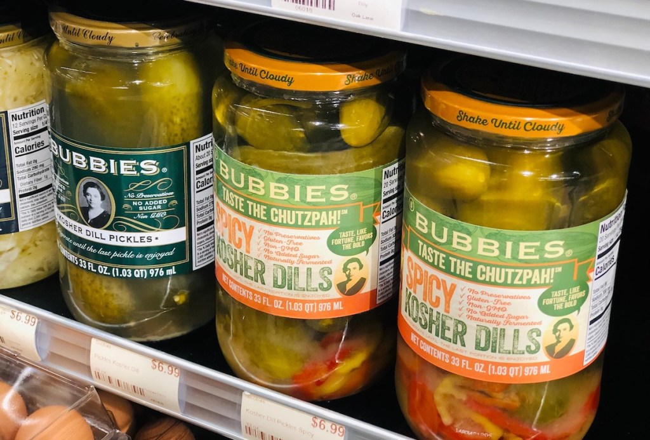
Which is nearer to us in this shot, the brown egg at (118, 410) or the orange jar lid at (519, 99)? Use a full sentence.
Between the brown egg at (118, 410) and the orange jar lid at (519, 99), the one that comes first in depth is the orange jar lid.
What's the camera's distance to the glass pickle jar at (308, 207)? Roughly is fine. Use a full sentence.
The glass pickle jar at (308, 207) lies at roughly 56 cm from the camera.
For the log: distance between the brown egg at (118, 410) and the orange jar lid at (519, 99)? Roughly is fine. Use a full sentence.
As the crow flies, the brown egg at (118, 410) to the orange jar lid at (519, 99) is 36 cm.
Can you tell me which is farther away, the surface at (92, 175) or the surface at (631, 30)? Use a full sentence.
In this photo, of the surface at (92, 175) and the surface at (631, 30), the more distant one is the surface at (92, 175).
